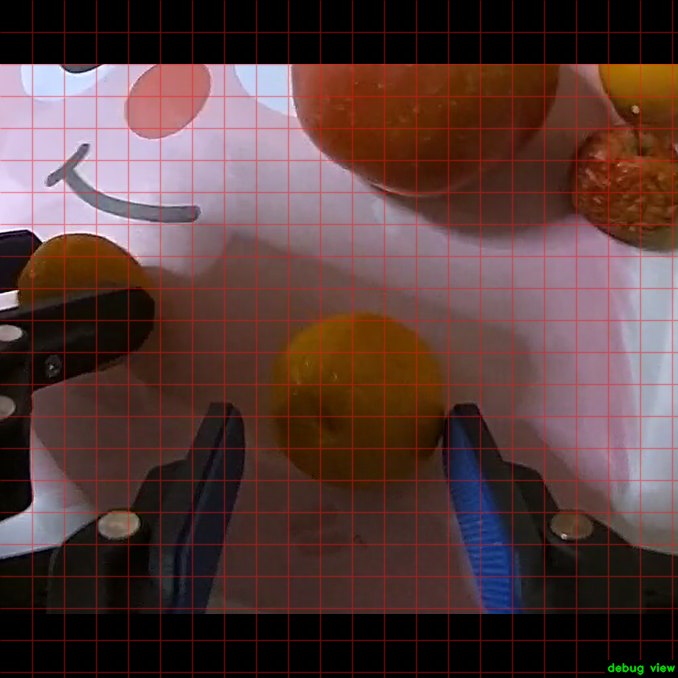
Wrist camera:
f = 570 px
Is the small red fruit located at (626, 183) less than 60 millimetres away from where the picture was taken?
no
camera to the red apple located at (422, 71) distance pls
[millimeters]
101
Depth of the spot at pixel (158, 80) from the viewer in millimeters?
176
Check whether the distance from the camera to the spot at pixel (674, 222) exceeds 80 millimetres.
yes
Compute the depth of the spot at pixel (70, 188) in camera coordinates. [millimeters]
177
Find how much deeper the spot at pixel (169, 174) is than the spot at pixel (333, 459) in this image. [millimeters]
50
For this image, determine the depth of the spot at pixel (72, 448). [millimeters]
163
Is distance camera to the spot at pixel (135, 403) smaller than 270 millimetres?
yes
